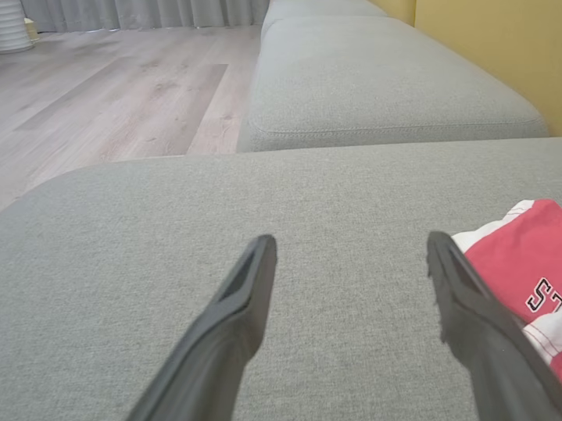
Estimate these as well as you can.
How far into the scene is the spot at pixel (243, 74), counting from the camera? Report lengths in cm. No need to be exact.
Roughly 216 cm from the viewpoint.
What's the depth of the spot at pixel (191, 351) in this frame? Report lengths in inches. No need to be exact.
Depth: 3 in.
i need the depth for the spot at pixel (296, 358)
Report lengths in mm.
Estimated at 226 mm.
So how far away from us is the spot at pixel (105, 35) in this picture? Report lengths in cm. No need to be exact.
Maybe 337 cm.
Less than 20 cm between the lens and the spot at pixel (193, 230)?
no
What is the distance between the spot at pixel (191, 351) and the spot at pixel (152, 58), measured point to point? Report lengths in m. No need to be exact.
Straight line: 2.82 m.
